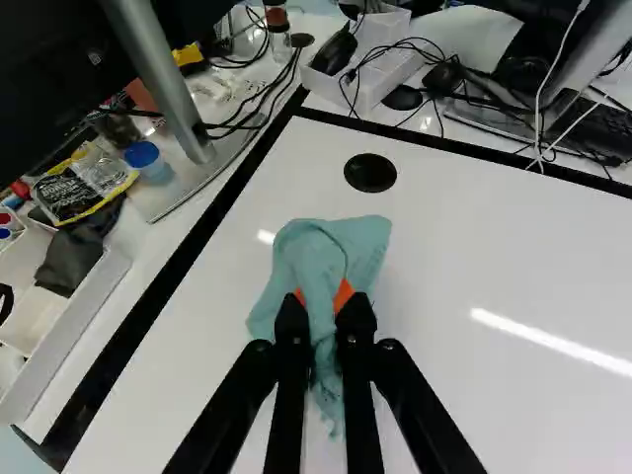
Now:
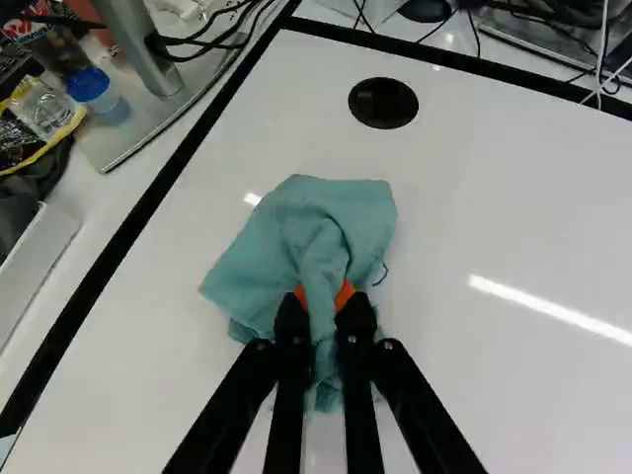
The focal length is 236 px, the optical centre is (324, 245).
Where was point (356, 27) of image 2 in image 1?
[350, 115]
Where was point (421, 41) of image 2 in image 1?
[398, 125]
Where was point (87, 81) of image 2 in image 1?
[141, 152]
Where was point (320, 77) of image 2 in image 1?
[322, 153]
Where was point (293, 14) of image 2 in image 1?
[302, 104]
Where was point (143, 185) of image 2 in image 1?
[183, 233]
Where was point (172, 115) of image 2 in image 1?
[207, 177]
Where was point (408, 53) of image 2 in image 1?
[388, 135]
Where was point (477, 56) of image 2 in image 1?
[441, 136]
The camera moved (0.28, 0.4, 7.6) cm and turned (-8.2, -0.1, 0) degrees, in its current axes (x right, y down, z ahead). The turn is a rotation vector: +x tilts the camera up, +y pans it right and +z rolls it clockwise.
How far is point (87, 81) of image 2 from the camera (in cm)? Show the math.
Match in image 1: (141, 152)
Lens distortion: too large to triangulate
Estimated depth ≈ 31.2 cm
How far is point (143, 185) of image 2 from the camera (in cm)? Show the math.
Match in image 1: (183, 233)
Lens distortion: small
With the camera's turn undone = (183, 233) rotated by (8.2, 0.1, 0) degrees = (181, 199)
Disparity in x = 181 − 143 = 38 px
Pixels from centre = 181 − 324 = -143 px
Depth = (focal length × move right − pixels from centre × move ahead) / disparity = (236 × 0.28 − (-143) × 7.6) / 38 = (66.08 − (-1086.8)) / 38 = 1152.88 / 38 = 30.3 cm
